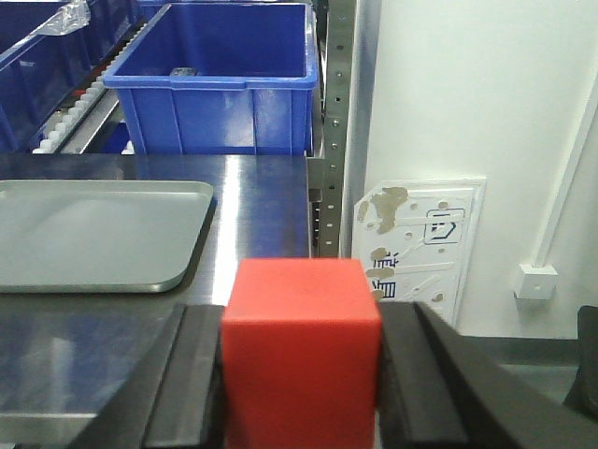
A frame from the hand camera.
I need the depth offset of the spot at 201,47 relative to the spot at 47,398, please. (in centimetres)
75.2

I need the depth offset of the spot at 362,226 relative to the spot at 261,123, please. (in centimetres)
31.4

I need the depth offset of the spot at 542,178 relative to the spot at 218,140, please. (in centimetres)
26.7

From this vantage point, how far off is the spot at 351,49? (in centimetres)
86.1

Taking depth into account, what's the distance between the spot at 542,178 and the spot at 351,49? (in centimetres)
56.2

